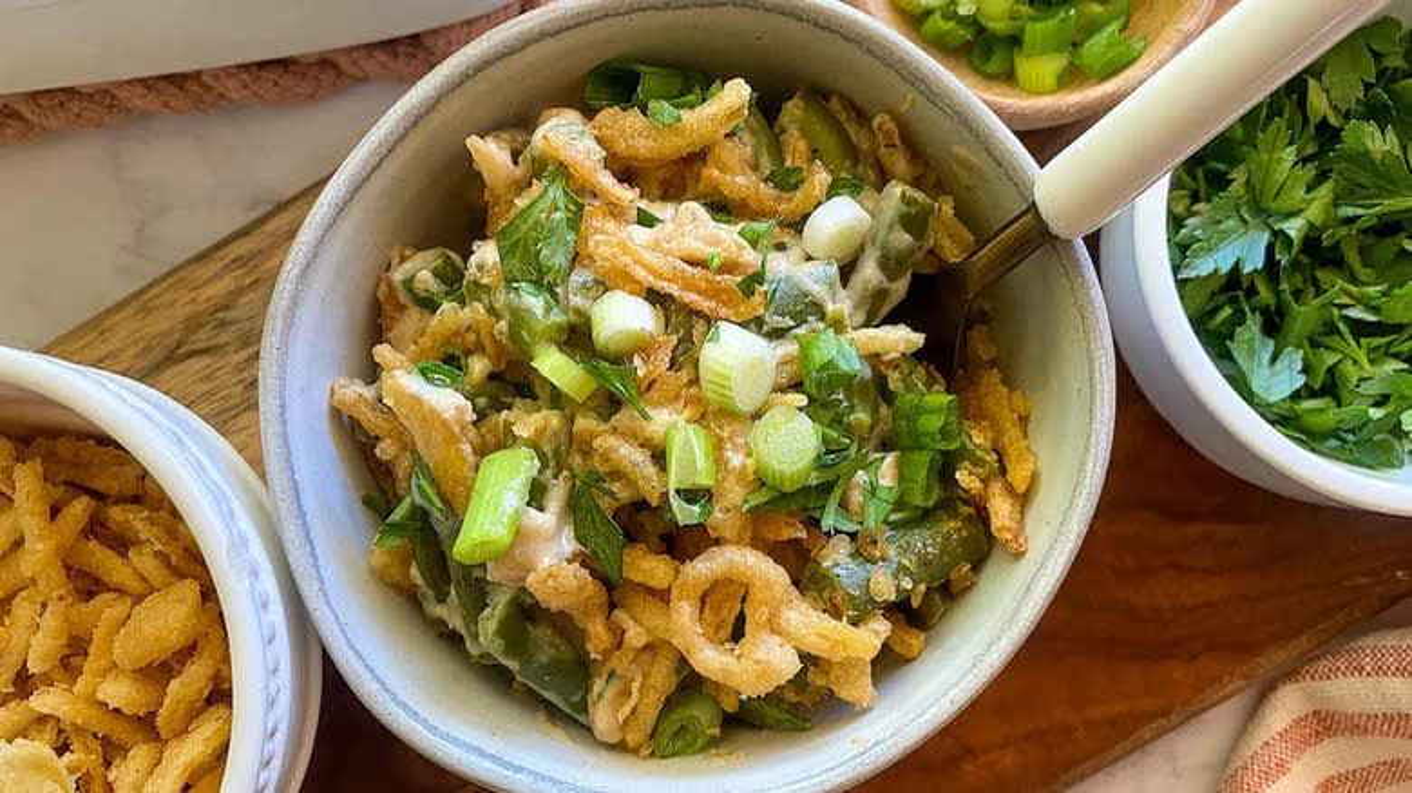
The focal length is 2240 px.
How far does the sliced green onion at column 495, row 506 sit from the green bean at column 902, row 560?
7.0 centimetres

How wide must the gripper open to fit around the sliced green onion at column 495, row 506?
0.8 centimetres

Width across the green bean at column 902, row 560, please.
1.1 centimetres

